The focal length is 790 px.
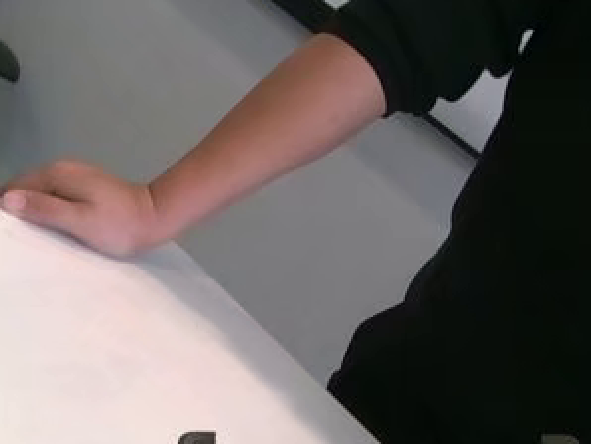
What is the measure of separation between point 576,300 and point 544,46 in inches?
8.17

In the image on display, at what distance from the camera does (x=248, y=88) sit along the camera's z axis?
1473mm

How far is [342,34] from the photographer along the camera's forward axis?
25.80 inches

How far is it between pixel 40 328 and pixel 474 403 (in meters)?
0.390

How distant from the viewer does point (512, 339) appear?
656 millimetres

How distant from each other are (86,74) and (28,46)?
18.6 centimetres

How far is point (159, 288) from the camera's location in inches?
24.25

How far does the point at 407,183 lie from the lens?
1.329 metres

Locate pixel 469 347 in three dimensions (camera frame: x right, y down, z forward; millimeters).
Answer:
(155, 112, 688)

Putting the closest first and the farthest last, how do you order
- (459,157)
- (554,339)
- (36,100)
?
(554,339), (459,157), (36,100)

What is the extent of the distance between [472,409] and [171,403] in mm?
313

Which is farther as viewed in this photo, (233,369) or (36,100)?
(36,100)

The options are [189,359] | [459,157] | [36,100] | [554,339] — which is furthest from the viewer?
[36,100]

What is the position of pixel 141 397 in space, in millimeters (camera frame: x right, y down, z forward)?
(-92, 106, 471)

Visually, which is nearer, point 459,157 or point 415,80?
point 415,80

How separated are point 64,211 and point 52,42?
1.241 m

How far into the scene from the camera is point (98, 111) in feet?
5.393

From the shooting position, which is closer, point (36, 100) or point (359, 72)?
point (359, 72)

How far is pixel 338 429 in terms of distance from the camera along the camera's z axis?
0.601 meters

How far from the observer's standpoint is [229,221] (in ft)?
4.875

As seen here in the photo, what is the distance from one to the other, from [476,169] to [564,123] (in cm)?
11.2

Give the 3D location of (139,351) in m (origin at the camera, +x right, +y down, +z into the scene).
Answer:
(-0.102, 0.086, 0.517)

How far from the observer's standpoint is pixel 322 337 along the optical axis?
1.393 metres
